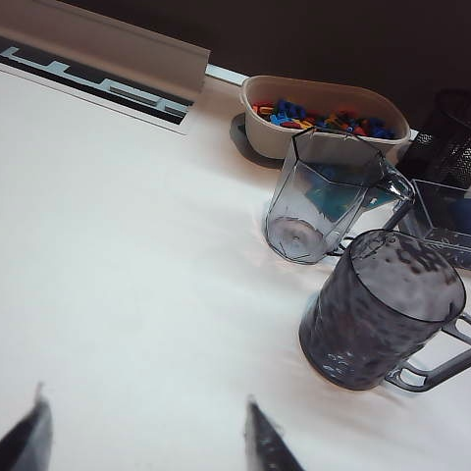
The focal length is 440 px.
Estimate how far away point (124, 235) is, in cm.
39.9
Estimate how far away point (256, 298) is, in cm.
37.7
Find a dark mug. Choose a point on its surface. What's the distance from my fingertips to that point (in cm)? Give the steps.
Where the fingertips would meet: at (145, 407), depth ≈ 9.6 cm
Dark mug: at (392, 293), depth ≈ 34.2 cm
Ahead = object depth − fingertip depth = 34.2 − 9.6 = 24.6 cm
Right of the fingertips ≈ 16.5 cm
Down from the fingertips ≈ 0.8 cm
Distance = √(ahead² + right² + down²) = √(24.6² + 16.5² + 0.8²) = 29.6 cm
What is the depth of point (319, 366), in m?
0.337
